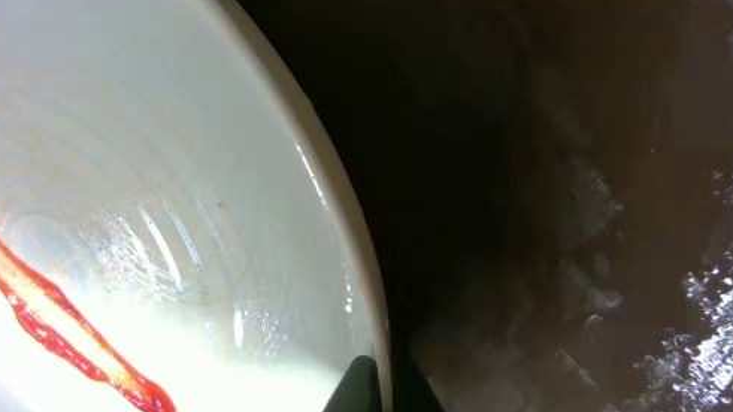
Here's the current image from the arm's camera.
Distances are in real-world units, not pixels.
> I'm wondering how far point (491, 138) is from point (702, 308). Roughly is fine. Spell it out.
two inches
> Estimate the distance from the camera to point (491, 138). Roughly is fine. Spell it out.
three inches
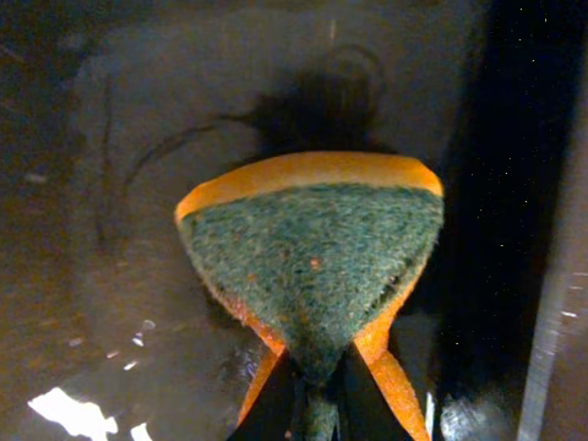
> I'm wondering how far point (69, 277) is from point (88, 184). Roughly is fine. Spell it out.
one inch
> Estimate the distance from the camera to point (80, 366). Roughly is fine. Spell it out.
five inches
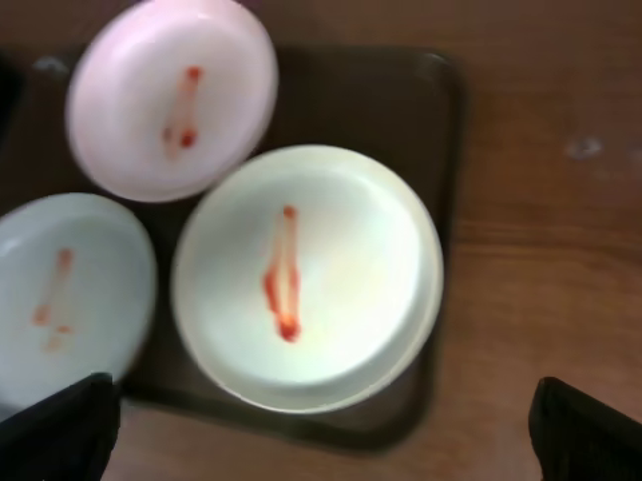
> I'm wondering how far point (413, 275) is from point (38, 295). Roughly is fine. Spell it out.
twelve inches
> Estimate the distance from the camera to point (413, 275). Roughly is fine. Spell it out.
twelve inches
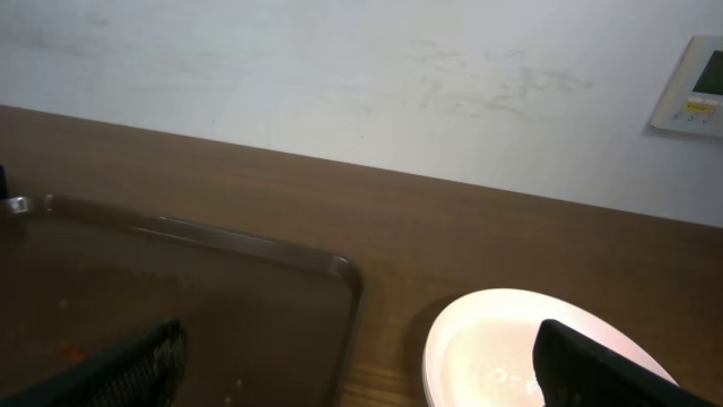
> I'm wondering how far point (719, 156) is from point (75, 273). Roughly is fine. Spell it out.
thirty-three inches
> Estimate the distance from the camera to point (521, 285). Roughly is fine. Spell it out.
fifteen inches
